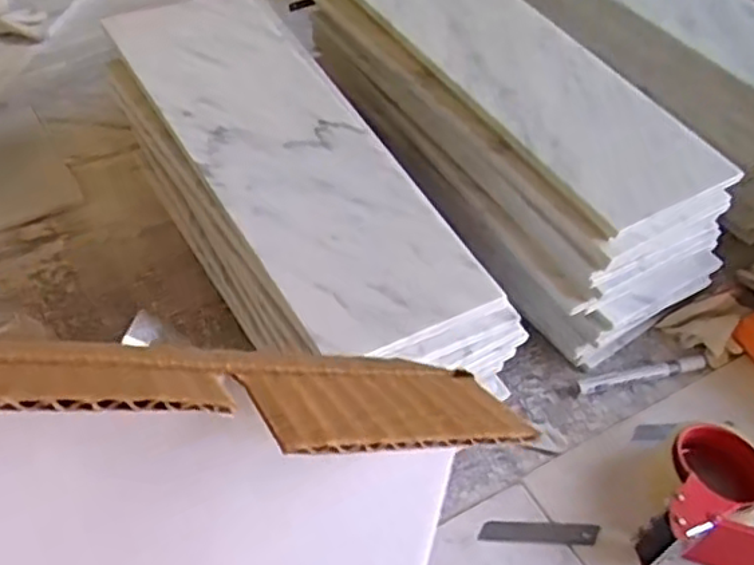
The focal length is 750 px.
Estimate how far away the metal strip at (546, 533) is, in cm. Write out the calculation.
Opposite edges: (480, 530), (598, 535)
Real size: about 9.7 cm
Size in pixels = sqrt((598 - 480)^2 + (535 - 530)^2) = 118 px
Depth = focal length * real size / size in pixels = 750 * 9.7 / 118 = 61.7 cm
